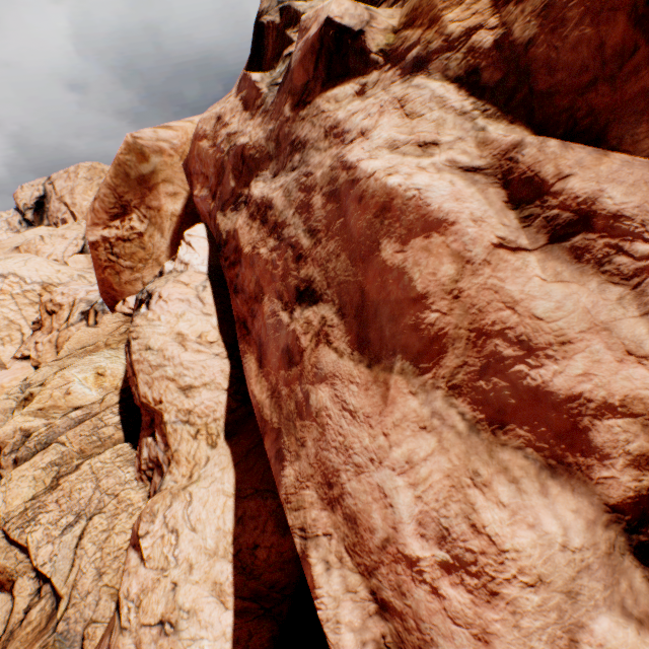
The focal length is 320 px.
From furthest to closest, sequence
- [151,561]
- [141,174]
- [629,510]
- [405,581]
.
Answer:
[141,174] > [151,561] > [405,581] > [629,510]

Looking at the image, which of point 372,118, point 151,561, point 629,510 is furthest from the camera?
point 151,561

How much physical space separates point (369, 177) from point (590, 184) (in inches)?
41.9

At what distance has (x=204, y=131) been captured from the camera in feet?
14.4

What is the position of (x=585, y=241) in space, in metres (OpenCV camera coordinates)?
(1.05, -0.33, 1.30)

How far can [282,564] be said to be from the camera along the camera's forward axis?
2.66 meters

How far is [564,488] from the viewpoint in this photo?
4.09ft

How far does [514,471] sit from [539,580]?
14.3 inches

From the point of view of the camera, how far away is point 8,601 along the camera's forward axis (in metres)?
3.89

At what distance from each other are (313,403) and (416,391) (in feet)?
2.35

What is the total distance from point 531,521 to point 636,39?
210cm

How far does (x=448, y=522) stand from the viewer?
139cm

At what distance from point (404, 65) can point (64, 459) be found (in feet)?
17.9

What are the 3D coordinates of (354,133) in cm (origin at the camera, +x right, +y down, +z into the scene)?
(22, -138, 234)

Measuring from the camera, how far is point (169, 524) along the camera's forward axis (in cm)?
280

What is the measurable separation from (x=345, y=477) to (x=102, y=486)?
3504mm

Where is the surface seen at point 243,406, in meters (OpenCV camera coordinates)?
(-0.85, 0.86, 3.42)

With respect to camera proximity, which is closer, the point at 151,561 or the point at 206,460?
the point at 151,561

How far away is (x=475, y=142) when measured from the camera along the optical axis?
1.77m

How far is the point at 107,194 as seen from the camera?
5.83 meters

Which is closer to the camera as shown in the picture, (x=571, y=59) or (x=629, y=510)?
(x=629, y=510)

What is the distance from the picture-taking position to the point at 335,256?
2137 mm

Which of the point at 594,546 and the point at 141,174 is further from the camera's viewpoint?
the point at 141,174
